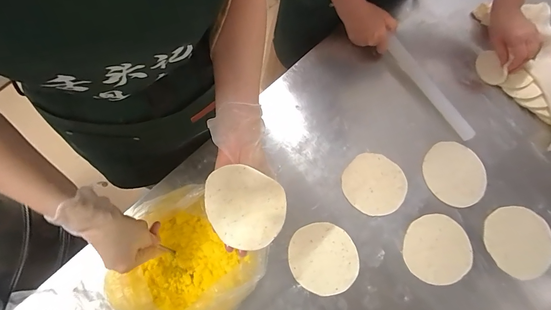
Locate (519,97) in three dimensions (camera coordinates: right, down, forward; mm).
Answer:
(531, -126, 643)

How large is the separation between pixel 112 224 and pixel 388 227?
0.460m

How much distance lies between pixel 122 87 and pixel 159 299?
12.86 inches

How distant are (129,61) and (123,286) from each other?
33.3 centimetres

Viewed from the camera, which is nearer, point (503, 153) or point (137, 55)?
point (137, 55)

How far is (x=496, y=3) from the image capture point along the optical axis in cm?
62.4

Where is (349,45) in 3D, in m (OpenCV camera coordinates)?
(0.169, -0.249, 0.672)

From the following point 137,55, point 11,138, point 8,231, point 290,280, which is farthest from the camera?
point 8,231

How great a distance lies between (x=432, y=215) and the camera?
561 mm

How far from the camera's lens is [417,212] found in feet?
1.853

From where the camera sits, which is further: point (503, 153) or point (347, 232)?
point (503, 153)

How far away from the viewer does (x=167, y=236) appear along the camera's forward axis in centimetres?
48.2

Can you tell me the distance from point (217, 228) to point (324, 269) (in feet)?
0.728

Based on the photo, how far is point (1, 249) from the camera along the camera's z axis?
56.1 centimetres

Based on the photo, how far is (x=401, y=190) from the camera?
56.5 cm

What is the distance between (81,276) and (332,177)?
0.495 meters

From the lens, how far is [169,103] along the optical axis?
426mm

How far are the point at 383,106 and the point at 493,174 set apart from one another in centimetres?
25.4

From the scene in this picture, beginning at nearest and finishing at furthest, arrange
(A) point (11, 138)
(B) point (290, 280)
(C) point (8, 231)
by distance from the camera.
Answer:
(A) point (11, 138), (B) point (290, 280), (C) point (8, 231)

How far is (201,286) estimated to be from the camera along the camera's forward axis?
0.487 m

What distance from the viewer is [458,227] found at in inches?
22.07

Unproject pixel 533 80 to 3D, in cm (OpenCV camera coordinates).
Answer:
(55.8, -16.1, 63.8)
